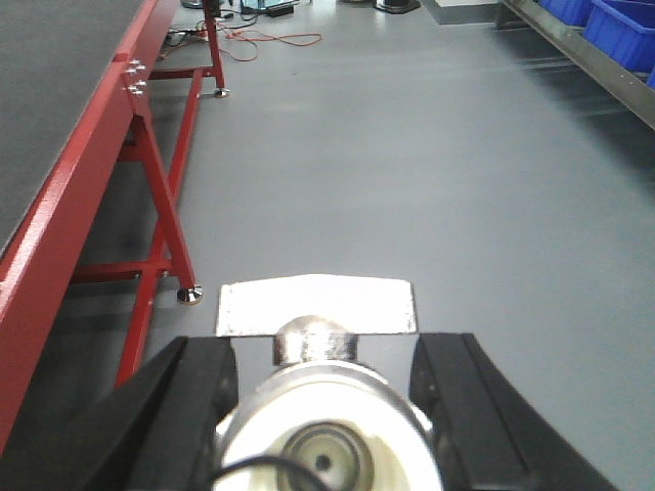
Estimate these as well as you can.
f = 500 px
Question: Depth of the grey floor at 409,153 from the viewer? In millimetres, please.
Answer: The camera is 2008mm from the grey floor at 409,153.

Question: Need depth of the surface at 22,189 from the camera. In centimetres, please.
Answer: Somewhere near 69.7cm.

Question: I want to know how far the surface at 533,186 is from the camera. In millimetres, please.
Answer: Somewhere near 1855mm.

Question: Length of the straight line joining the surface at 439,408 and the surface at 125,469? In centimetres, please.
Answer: Around 5.5cm.

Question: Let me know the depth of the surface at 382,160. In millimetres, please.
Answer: Approximately 1982mm.

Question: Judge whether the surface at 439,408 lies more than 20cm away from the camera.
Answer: No.

